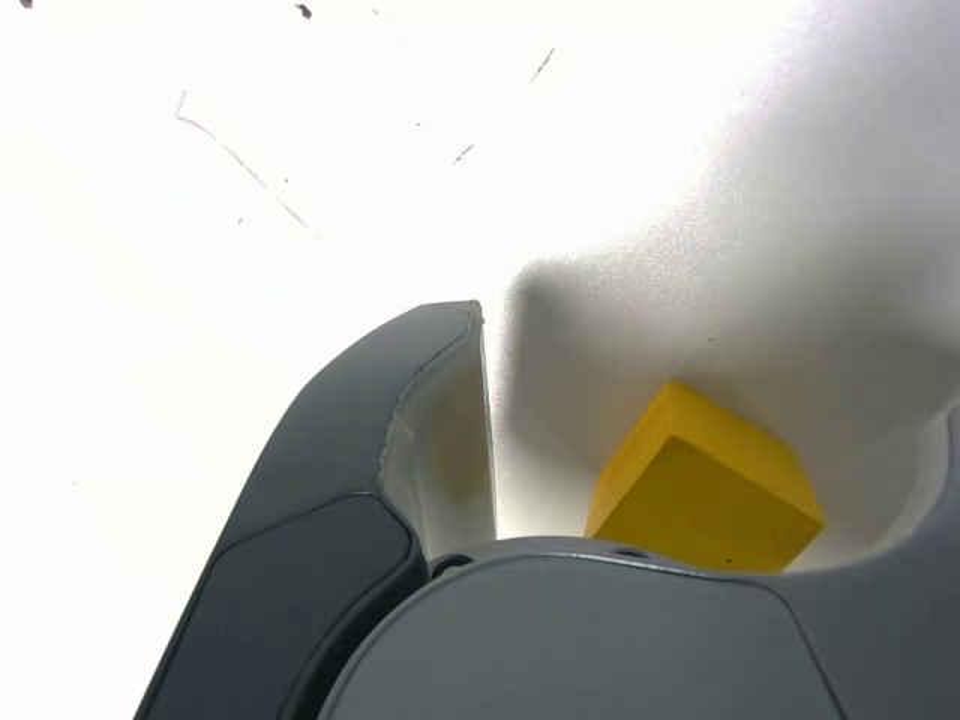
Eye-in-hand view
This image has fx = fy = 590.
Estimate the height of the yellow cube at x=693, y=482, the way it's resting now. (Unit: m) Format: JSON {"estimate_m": 0.040}
